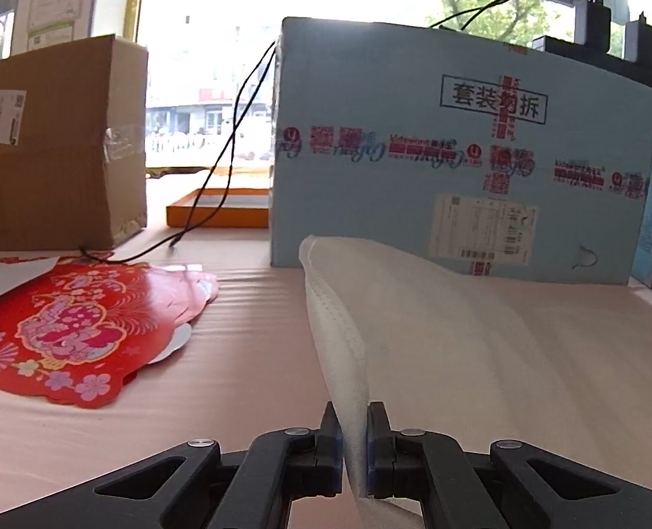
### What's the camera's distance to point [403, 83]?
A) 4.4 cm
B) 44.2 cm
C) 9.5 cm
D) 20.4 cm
B

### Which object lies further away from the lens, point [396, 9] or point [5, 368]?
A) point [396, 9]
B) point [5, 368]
A

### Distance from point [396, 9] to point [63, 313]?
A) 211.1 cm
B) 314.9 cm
B

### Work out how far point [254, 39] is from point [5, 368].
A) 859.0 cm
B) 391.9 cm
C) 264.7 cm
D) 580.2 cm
C

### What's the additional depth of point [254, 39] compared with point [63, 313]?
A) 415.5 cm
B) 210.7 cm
B

